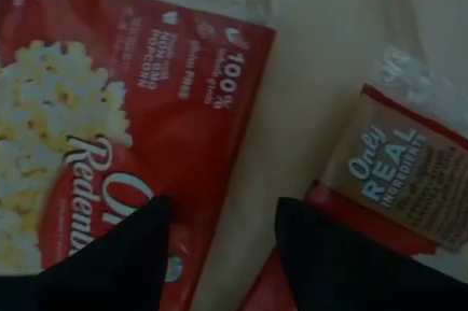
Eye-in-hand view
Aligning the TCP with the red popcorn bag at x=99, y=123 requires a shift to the left.
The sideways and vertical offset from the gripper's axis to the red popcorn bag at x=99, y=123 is 40 millimeters to the left and 27 millimeters up.
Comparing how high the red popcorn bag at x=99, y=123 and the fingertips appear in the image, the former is higher.
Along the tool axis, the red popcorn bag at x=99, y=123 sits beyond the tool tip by 8 millimeters.
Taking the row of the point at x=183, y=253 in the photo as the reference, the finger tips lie above it.
